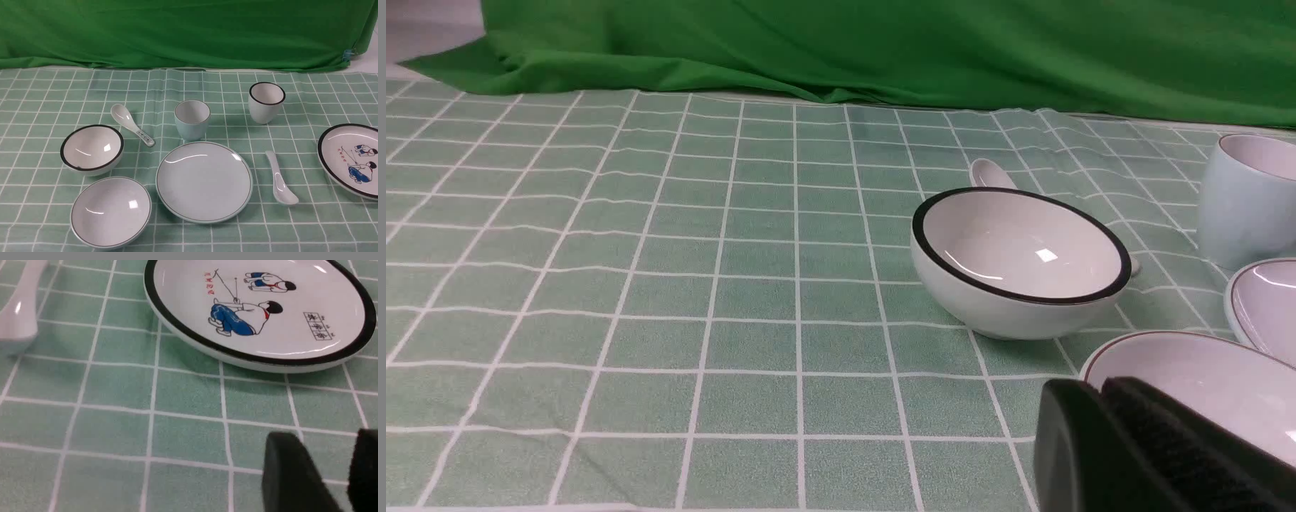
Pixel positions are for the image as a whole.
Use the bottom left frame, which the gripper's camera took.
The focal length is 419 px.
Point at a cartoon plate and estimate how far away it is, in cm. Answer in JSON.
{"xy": [153, 290], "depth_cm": 34.1}
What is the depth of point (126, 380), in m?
0.30
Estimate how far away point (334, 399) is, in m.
0.31
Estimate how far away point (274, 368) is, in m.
0.30
